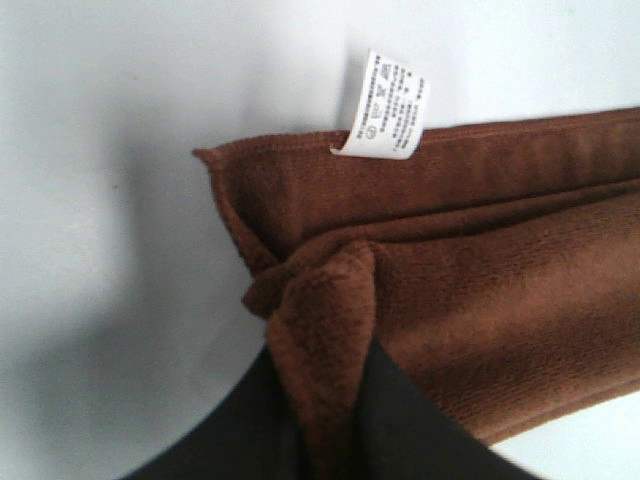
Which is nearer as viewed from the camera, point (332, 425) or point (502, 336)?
point (332, 425)

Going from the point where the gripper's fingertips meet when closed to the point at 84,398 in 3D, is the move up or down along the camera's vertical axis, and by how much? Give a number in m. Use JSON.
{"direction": "down", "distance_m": 0.023}

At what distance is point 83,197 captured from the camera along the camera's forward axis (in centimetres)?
14.6

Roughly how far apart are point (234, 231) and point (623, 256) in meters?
0.15

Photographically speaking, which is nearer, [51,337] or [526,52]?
[51,337]

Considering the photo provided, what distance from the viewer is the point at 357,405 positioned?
0.262 ft

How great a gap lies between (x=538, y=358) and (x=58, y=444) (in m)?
0.16

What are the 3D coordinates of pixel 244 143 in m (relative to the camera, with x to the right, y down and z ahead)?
(-0.022, -0.022, 0.148)

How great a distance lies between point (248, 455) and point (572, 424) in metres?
0.19

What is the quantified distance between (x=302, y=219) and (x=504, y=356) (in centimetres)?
8.6

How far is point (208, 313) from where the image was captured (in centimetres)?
16.0

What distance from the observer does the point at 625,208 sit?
0.641ft

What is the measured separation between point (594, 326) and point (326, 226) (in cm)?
11.2

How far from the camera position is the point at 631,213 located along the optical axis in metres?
0.20

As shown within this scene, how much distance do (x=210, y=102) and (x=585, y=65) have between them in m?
0.15

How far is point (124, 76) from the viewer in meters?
0.15

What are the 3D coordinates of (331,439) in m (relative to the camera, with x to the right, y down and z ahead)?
(0.002, 0.037, 0.084)

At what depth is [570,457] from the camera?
0.679ft

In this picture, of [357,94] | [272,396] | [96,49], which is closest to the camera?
[272,396]

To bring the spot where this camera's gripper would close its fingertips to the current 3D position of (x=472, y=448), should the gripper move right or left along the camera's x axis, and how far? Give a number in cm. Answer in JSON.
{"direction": "right", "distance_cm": 2.1}

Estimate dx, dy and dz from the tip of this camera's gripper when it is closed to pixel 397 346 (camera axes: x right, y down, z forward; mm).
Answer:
(25, 9, 35)

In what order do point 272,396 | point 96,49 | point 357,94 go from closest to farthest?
1. point 272,396
2. point 96,49
3. point 357,94

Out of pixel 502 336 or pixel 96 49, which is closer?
pixel 96 49

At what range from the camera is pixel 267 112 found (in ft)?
0.53

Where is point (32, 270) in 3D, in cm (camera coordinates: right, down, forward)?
(-8.2, 1.5, 14.4)

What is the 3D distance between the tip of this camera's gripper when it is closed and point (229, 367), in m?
0.06

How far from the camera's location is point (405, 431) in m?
0.07
